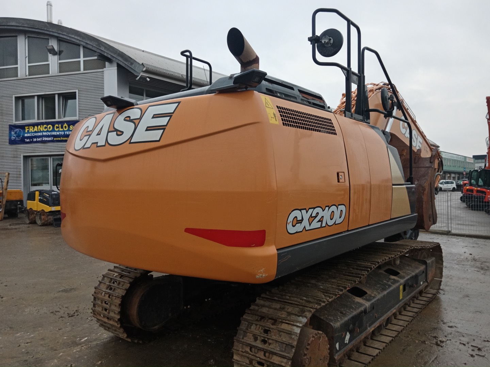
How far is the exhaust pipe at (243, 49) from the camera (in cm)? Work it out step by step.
Opposite edges: (231, 27), (254, 68)
Physical span ~ 33.7 cm
Apparent span = sqrt((254 - 231)**2 + (68 - 27)**2) = 47 px
Focal length ~ 380 px
Distance from the camera = focal length * physical span / apparent span = 380 * 33.7 / 47 = 272.5 cm
